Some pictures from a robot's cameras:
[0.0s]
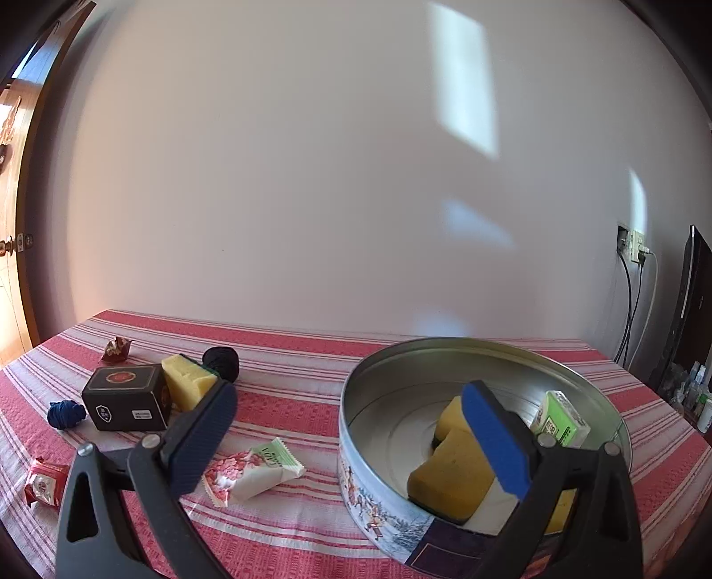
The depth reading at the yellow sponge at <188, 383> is 19cm.
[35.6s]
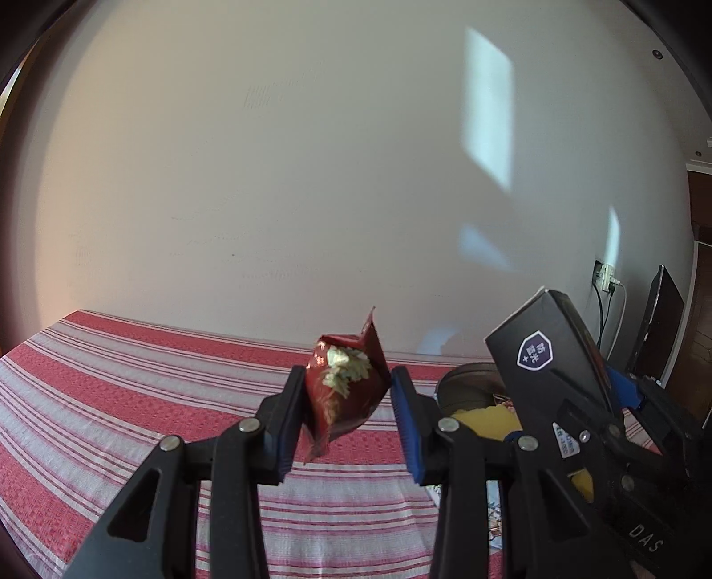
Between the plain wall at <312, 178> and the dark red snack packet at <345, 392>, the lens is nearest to the dark red snack packet.
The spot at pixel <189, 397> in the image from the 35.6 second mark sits 26cm from the camera.
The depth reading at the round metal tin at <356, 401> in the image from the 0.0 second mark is 21cm.
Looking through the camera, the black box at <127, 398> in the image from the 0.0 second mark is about 16cm away.
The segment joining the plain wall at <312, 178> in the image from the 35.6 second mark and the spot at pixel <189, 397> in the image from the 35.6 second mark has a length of 33cm.
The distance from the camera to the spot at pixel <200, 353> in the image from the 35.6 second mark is 35cm.
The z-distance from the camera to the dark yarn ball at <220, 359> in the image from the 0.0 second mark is 26cm.
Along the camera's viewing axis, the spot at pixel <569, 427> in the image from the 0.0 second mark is 15cm out.
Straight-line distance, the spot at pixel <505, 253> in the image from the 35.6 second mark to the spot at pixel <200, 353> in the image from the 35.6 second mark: 55cm.
